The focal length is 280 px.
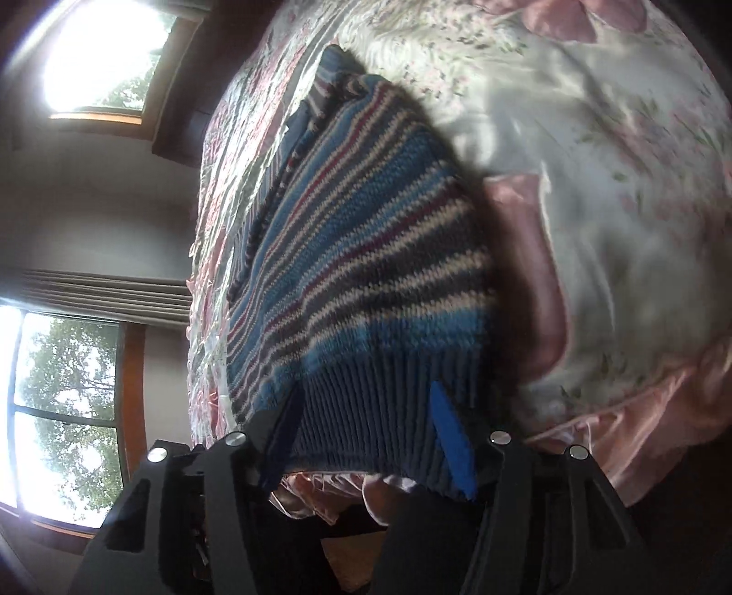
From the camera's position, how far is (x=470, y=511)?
12.6cm

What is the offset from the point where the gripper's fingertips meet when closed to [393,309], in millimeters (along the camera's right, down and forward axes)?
(16, -38, 45)

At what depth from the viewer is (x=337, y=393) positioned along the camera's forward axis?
0.216 m

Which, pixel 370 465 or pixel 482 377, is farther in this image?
pixel 370 465

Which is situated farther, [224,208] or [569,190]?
[224,208]

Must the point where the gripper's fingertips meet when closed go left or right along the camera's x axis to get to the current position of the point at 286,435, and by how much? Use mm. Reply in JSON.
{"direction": "left", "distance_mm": 29}

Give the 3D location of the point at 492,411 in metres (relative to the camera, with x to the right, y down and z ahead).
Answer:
(0.065, 0.051, 0.128)

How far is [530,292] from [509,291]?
12mm

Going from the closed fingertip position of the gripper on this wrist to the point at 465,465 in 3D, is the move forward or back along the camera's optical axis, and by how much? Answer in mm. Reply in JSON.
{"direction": "back", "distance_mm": 58}

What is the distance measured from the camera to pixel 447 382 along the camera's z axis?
0.142m

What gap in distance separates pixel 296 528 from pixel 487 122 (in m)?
0.597

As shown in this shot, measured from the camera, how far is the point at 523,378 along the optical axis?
120 millimetres

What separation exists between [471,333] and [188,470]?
0.428 ft

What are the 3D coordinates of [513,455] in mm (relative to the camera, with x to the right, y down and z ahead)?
(43, 41, 66)

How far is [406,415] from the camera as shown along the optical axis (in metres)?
0.166

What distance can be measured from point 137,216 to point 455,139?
2.472 m

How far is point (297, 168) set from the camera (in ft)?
1.030

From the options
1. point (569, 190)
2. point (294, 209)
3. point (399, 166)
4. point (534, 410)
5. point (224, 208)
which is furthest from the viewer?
point (224, 208)

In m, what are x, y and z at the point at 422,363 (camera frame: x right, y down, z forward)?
(0.033, 0.029, 0.156)

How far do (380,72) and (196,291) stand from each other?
1182 mm

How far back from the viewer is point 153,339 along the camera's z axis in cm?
140.6

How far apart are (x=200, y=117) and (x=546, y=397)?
87.42 inches

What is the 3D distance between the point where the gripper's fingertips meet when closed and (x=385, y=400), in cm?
5.6

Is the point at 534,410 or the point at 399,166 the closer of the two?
the point at 534,410

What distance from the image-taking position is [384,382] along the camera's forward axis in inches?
7.06

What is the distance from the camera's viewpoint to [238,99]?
1.032m

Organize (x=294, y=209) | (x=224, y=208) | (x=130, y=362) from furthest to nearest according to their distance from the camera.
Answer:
(x=130, y=362) → (x=224, y=208) → (x=294, y=209)
